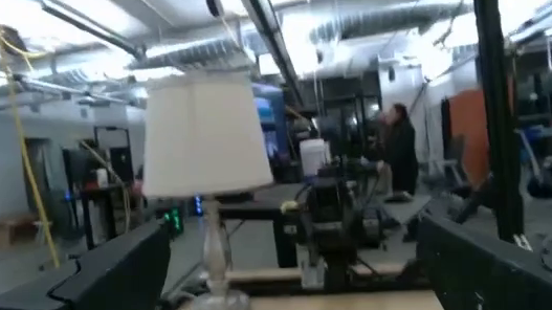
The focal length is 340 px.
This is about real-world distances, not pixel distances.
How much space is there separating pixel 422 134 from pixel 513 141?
15.645ft

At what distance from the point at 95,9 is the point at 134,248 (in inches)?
182.42

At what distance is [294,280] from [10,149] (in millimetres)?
6118

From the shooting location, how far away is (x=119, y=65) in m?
4.92

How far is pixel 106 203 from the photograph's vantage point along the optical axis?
4.32 meters

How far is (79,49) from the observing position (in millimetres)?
4634

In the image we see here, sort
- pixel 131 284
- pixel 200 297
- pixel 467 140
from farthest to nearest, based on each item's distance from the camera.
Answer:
pixel 467 140 → pixel 200 297 → pixel 131 284

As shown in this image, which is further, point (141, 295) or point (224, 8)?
point (224, 8)

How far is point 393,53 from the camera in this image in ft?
17.11

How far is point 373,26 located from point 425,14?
2.169ft

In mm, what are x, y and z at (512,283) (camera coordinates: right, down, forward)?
(49, 27, 71)

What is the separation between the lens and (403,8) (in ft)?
14.57

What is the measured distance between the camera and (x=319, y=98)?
205.59 inches

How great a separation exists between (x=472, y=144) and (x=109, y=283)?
14.344 feet

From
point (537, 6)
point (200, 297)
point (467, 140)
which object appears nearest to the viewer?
point (200, 297)

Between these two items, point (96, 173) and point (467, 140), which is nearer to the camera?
point (467, 140)

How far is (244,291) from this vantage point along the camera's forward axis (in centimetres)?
80.4

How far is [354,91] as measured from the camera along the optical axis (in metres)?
5.23

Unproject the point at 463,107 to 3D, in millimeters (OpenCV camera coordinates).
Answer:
(2112, -535, 3934)

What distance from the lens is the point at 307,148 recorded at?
63.21 inches

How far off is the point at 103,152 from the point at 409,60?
4.65 m

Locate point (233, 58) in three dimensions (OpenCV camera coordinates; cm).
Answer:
(-63.9, -142.1, 500.8)
